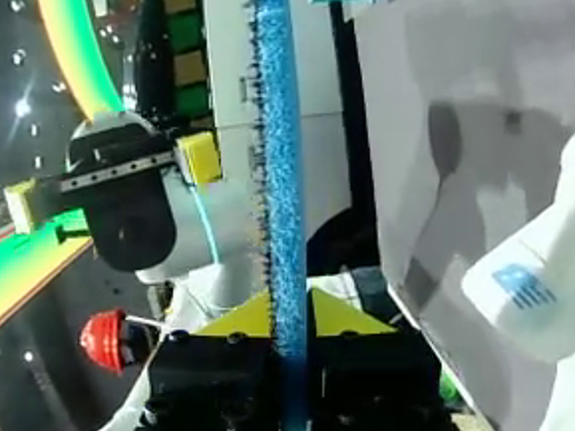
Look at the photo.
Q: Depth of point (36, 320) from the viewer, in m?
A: 5.510
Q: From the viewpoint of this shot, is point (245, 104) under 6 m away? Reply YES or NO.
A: YES.
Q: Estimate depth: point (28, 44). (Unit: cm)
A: 530.3
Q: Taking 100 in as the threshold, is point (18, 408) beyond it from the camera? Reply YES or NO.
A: YES.
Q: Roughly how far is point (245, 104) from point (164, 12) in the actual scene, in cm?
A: 83.9
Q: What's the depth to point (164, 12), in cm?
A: 243.6
